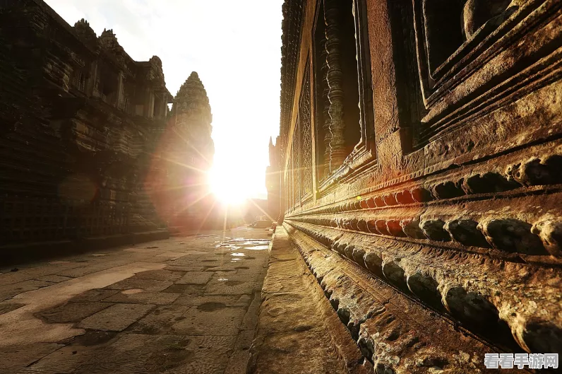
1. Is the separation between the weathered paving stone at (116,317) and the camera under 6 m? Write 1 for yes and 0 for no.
1
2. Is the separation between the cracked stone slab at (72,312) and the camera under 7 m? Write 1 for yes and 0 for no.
1
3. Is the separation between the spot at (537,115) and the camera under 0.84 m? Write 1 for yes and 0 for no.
0
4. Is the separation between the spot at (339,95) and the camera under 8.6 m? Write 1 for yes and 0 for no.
1
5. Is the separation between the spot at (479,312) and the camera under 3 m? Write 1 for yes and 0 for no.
1
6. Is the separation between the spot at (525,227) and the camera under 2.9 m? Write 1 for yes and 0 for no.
1
